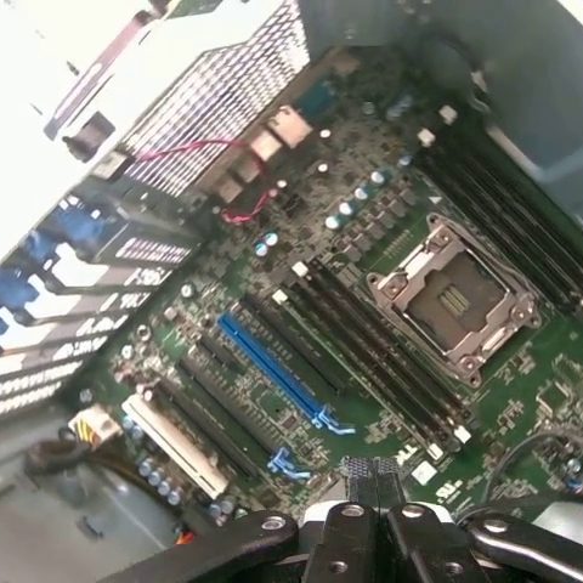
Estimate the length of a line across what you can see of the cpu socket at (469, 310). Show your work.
Real size ~ 8.3 cm
Endpoints: (412, 253), (502, 343)
Size in pixels = sqrt((502 - 412)**2 + (343 - 253)**2) = 127 px
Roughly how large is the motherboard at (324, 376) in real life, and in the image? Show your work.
Real size ~ 32.2 cm
Endpoints: (180, 506), (536, 187)
Size in pixels = sqrt((536 - 180)**2 + (506 - 187)**2) = 478 px
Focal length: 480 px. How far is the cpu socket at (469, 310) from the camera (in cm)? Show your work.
Distance = focal length * real size / size in pixels = 480 * 8.3 / 127 = 31.4 cm
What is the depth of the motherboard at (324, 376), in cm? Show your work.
Distance = focal length * real size / size in pixels = 480 * 32.2 / 478 = 32.3 cm
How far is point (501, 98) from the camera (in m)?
0.273
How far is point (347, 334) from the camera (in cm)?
31.9
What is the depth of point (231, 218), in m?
0.319
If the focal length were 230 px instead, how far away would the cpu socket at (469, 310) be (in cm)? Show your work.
Distance = focal length * real size / size in pixels = 230 * 8.3 / 127 = 15.0 cm
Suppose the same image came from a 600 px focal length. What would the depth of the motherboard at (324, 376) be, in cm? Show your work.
Distance = focal length * real size / size in pixels = 600 * 32.2 / 478 = 40.4 cm
